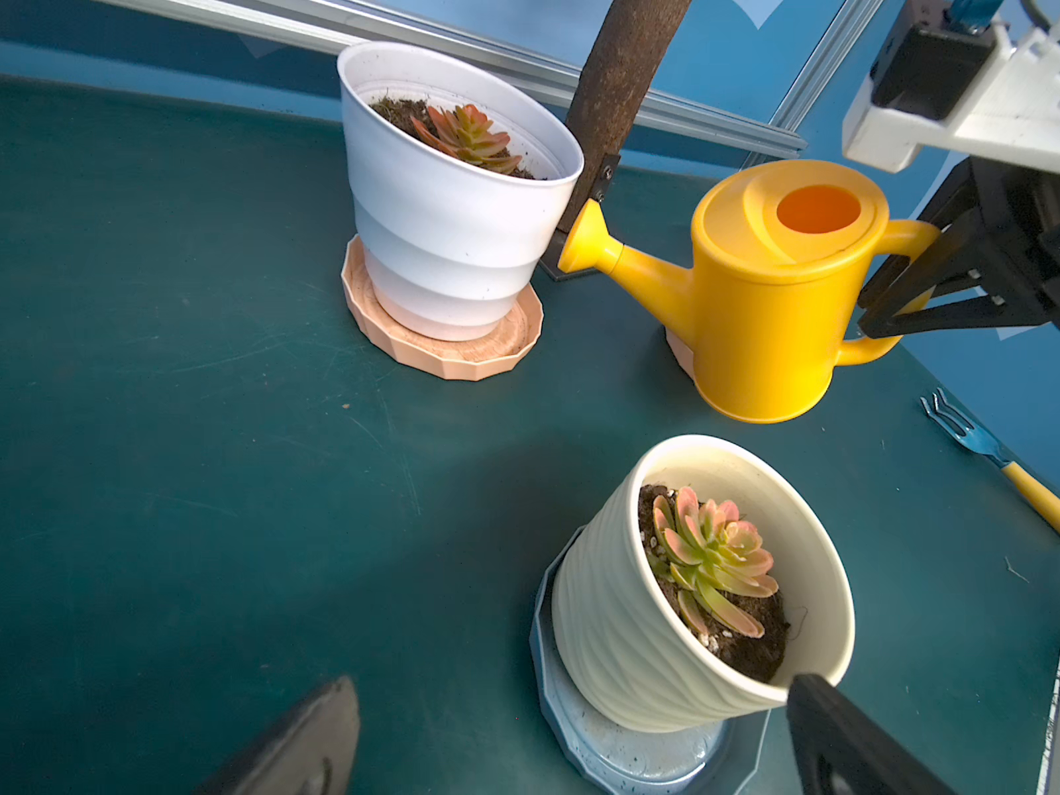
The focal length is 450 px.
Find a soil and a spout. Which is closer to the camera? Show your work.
Soil: at (752, 655), depth ≈ 18.1 cm
Spout: at (659, 283), depth ≈ 28.2 cm
Compare the depths: 18.1 < 28.2
Closer: soil
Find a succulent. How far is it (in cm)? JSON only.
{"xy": [465, 139], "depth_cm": 24.3}
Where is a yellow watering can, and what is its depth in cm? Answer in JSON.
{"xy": [735, 313], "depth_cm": 24.7}
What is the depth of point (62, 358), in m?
0.205
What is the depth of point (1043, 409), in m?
0.567
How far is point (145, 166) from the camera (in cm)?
28.3
